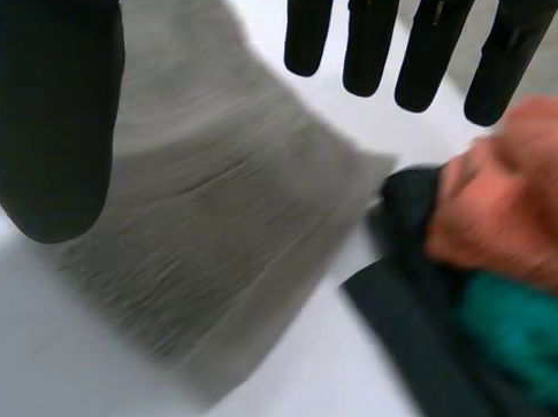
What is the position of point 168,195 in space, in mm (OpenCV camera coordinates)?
(-50, -6, 210)

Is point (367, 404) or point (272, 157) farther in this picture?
point (272, 157)

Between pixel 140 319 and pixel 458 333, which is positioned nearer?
pixel 140 319

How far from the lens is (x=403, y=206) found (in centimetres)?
25.4

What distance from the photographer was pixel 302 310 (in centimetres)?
22.1

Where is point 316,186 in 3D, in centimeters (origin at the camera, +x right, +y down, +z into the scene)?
(2.4, -1.3, 28.1)

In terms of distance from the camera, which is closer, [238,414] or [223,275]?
[238,414]

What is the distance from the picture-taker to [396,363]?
237 millimetres

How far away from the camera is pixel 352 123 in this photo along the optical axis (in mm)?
351

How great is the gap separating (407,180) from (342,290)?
0.07 meters

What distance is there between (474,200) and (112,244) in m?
0.15

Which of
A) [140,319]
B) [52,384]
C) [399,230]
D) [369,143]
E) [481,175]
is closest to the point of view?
[52,384]

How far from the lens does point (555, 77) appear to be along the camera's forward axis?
530 millimetres

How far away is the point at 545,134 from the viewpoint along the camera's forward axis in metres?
0.22

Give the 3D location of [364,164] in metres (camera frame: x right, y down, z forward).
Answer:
(0.062, -0.032, 0.328)

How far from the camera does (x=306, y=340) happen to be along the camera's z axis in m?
0.21

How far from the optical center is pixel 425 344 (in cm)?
22.8

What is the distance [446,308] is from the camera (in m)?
0.23

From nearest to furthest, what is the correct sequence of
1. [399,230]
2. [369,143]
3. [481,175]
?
[481,175] < [399,230] < [369,143]

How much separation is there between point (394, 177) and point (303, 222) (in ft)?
0.19

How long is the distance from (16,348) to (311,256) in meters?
0.14

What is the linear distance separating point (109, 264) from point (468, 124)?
484 millimetres
